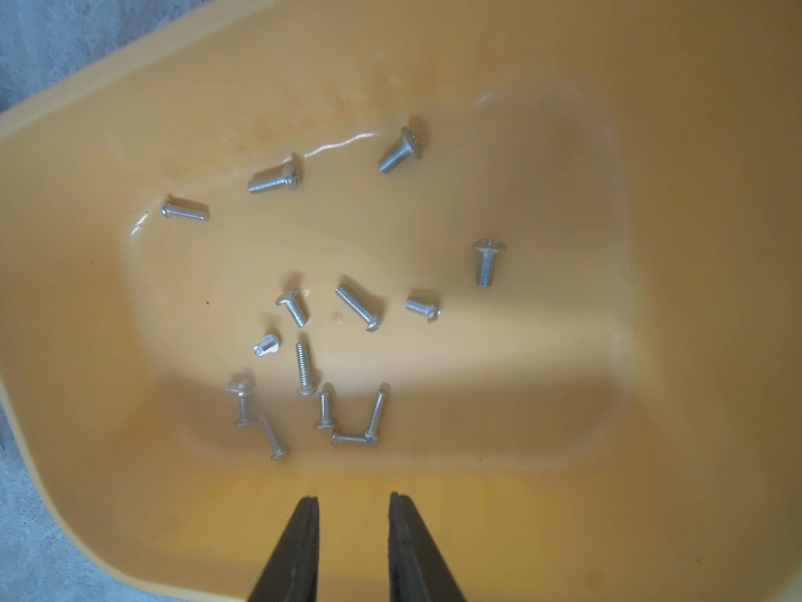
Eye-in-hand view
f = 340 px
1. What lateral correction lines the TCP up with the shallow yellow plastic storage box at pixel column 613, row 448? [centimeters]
Close to 10.1 cm right.
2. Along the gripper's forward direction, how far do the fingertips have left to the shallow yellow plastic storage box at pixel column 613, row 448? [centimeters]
About 3.6 cm, forward only.
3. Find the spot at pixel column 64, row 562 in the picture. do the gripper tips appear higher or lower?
The gripper tips are higher in the picture.
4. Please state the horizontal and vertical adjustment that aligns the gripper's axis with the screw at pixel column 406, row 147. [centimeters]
You'd move 1.9 cm right and 8.5 cm up.
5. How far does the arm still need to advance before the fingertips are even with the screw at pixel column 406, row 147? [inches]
Estimated 3.1 in.
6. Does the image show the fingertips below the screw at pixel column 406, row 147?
Yes.
